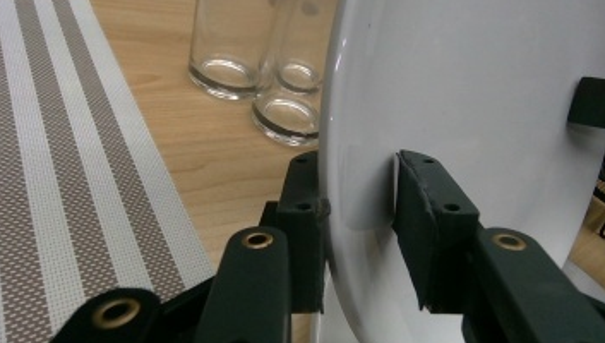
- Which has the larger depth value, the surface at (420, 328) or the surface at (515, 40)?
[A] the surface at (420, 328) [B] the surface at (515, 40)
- B
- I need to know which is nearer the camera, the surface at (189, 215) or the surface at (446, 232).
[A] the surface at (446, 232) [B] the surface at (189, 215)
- A
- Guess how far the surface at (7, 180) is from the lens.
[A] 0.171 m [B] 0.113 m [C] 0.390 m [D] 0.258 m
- A
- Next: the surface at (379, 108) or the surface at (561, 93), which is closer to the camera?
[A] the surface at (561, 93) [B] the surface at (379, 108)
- B
